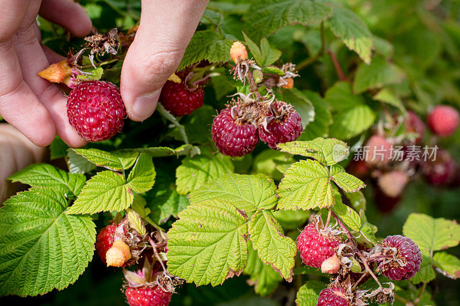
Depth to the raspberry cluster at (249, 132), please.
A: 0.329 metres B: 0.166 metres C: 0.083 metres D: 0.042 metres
B
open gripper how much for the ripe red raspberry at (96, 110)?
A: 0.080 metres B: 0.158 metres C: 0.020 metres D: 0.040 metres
C
